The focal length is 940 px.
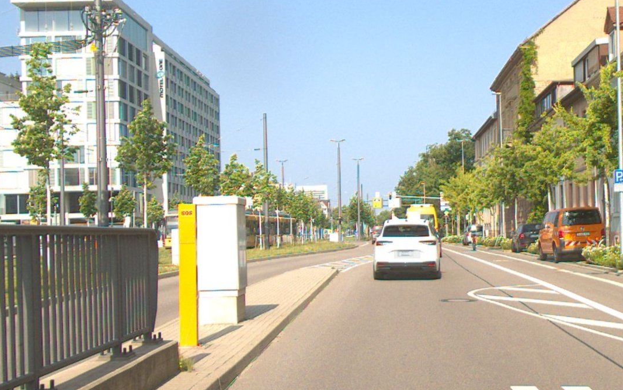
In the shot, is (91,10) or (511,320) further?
(91,10)

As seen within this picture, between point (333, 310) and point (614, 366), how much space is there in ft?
24.4

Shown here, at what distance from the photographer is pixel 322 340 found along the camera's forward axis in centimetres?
1291

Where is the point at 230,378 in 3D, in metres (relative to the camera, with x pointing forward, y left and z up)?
(9.07, 0.77, -1.67)

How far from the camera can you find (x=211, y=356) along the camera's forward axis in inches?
417

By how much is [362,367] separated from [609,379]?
106 inches

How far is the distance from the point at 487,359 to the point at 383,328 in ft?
12.0

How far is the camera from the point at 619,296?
19312 millimetres

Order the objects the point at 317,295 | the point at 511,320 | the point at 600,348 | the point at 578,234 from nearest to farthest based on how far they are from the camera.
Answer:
the point at 600,348
the point at 511,320
the point at 317,295
the point at 578,234

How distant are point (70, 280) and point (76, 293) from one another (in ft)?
0.37

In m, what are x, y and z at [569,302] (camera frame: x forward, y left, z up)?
(18.27, -5.11, -2.02)

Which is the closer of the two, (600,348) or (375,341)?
(600,348)

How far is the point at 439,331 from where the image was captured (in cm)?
1378

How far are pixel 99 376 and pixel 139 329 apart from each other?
1391 millimetres

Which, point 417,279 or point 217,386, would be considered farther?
point 417,279

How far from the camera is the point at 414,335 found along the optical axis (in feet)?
43.8

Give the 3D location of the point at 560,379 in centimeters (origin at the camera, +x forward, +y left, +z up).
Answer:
(948, -256, -181)

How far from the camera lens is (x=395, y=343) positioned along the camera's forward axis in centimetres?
1245

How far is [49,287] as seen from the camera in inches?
243

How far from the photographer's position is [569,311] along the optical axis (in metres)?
16.4

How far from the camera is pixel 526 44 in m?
73.6

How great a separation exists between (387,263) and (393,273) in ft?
1.18

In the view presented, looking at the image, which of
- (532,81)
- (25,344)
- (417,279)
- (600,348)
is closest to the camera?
(25,344)
